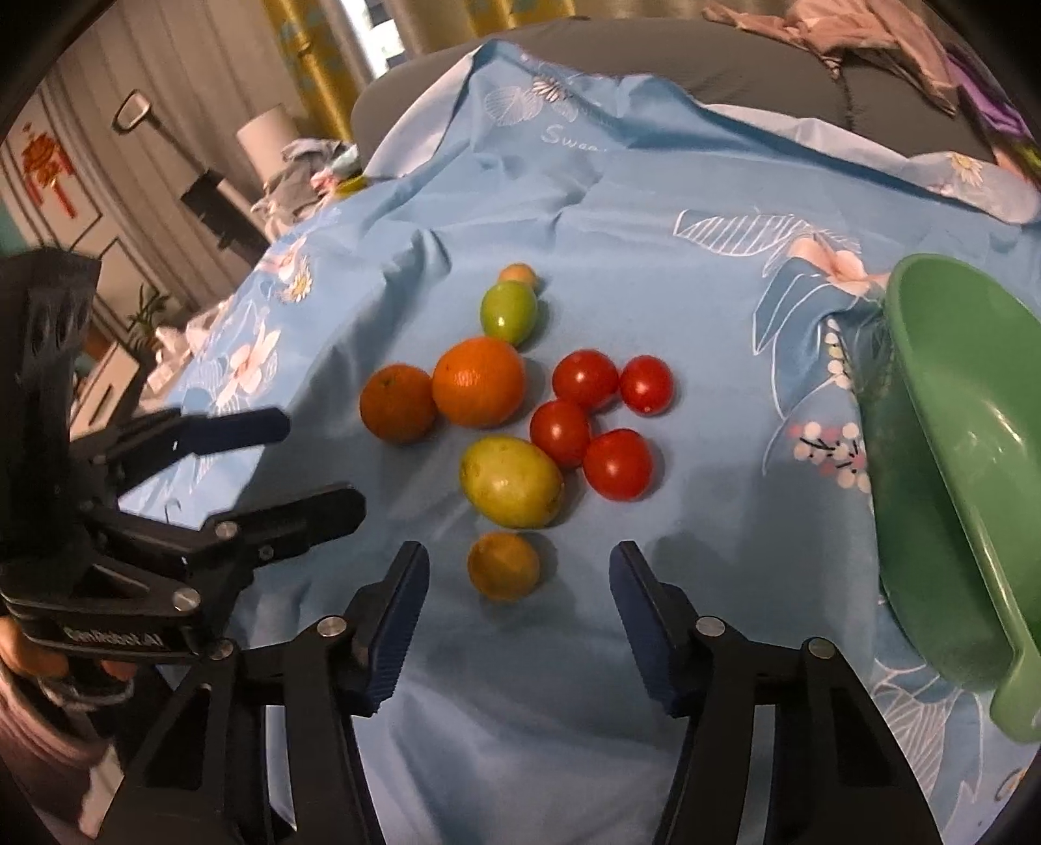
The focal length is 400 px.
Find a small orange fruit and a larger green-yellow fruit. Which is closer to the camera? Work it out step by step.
Small orange fruit: pixel (395, 403), depth: about 18.7 cm
Larger green-yellow fruit: pixel (507, 476), depth: about 15.0 cm
Comparison: 15.0 < 18.7
Answer: larger green-yellow fruit
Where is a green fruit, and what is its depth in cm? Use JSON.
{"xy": [511, 303], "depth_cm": 21.3}
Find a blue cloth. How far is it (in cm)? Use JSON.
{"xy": [684, 236], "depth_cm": 22.3}
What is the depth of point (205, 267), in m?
1.375
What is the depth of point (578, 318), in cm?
22.9
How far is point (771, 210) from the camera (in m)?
0.251
